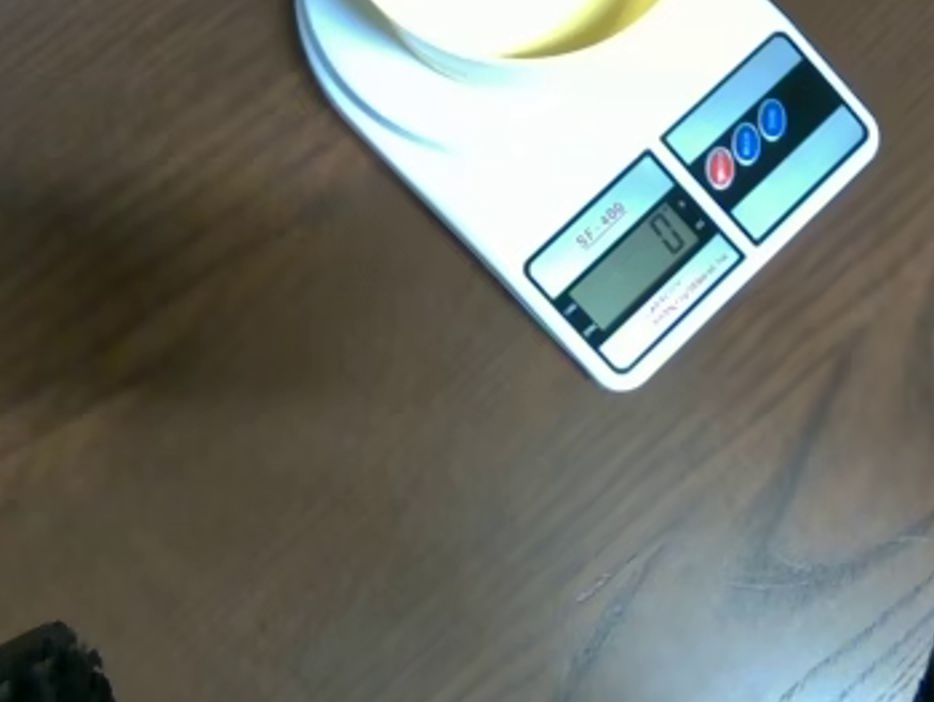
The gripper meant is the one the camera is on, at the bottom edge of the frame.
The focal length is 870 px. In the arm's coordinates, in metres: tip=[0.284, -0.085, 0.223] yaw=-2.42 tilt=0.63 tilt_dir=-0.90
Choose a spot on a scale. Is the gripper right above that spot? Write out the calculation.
Scale: pixel (625, 172)
Spot straight below the gripper: (489, 578)
Error right in the image ~ 0.048 m
Error up in the image ~ 0.150 m
Image right, in the arm's axes = (cos(yaw), sin(yaw)) = (cos(-2.42), sin(-2.42)) = (-0.751, -0.661)
Image up, in the arm's axes = (-sin(yaw), cos(yaw)) = (0.661, -0.751)
Move = error right * image right + error up * image up = 0.048 * (-0.751, -0.661) + 0.150 * (0.661, -0.751) = (0.063, -0.144) m
Goal = tip + move = (0.284, -0.085) + (0.063, -0.144) = (0.347, -0.229) m
Distance to move = sqrt(0.063**2 + (-0.144)**2) = 0.157 m
Lined up (within 0.02 m)? 0.157 >= 0.02, so no
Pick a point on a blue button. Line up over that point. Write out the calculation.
Blue button: pixel (772, 116)
Spot straight below the gripper: (489, 578)
Error right in the image ~ 0.105 m
Error up in the image ~ 0.175 m
Image right, in the arm's axes = (cos(yaw), sin(yaw)) = (cos(-2.42), sin(-2.42)) = (-0.751, -0.661)
Image up, in the arm's axes = (-sin(yaw), cos(yaw)) = (0.661, -0.751)
Move = error right * image right + error up * image up = 0.105 * (-0.751, -0.661) + 0.175 * (0.661, -0.751) = (0.037, -0.201) m
Goal = tip + move = (0.284, -0.085) + (0.037, -0.201) = (0.321, -0.286) m
Distance to move = sqrt(0.037**2 + (-0.201)**2) = 0.204 m
Lined up before moving (within 0.02 m)? 0.204 >= 0.02, so no
